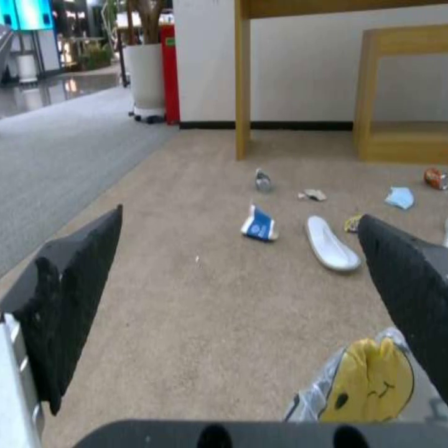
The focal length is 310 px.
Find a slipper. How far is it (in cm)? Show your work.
Position in the image: (331, 242)
Opposite edges: (316, 257), (338, 238)
Apparent size = sqrt((338 - 316)^2 + (257 - 238)^2) = 29 px
Real size: about 9.2 cm
Depth = focal length * real size / apparent size = 310 * 9.2 / 29 = 98.3 cm
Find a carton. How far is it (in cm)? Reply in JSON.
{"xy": [258, 225], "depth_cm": 102.2}
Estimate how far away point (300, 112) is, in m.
2.13
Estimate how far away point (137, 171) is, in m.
1.65
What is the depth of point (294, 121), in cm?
215.3
